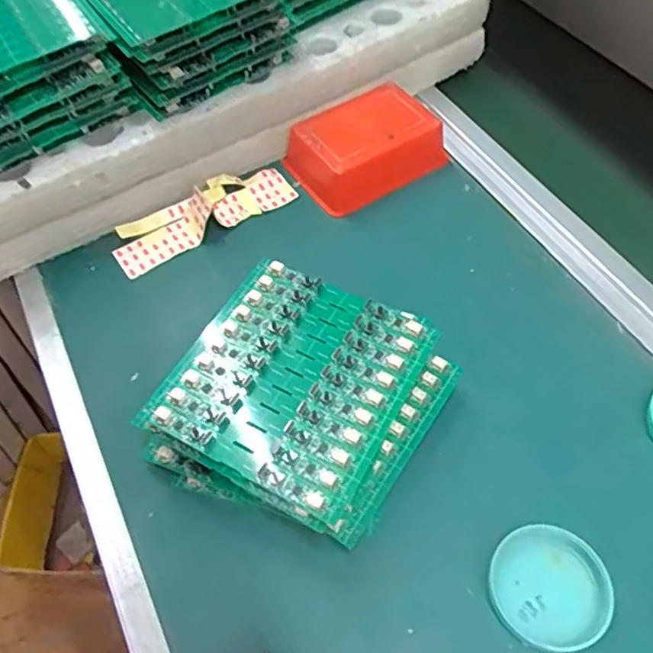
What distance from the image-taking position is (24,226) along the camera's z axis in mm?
458

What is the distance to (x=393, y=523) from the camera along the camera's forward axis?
0.357 m

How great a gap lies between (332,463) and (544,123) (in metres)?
0.498

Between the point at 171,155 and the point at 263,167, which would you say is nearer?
the point at 171,155

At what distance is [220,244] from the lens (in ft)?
1.639

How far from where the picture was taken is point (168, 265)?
1.617ft

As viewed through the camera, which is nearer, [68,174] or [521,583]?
[521,583]

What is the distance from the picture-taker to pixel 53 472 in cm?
105.7

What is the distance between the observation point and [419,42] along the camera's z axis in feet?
1.819

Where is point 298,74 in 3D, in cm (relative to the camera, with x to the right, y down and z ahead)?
(-2.4, -21.8, 51.4)

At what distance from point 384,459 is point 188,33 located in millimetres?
349

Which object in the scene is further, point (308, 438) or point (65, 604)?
point (65, 604)

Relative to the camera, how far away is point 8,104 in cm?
43.2

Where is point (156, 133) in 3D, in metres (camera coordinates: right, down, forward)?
(-0.138, -0.156, 0.479)

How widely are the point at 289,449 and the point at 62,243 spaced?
0.945 feet

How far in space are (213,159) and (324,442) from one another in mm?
294

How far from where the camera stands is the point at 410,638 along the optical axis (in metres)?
0.328

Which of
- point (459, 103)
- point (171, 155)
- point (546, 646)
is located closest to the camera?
point (546, 646)

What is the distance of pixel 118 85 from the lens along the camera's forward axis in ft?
1.524

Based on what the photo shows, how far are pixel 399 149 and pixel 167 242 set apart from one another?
213 mm

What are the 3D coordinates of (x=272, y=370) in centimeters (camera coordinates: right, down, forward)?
(-3.4, 2.7, 37.1)

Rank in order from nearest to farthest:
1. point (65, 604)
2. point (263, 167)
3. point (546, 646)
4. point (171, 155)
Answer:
point (546, 646) < point (171, 155) < point (263, 167) < point (65, 604)

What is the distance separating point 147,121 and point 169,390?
0.797ft
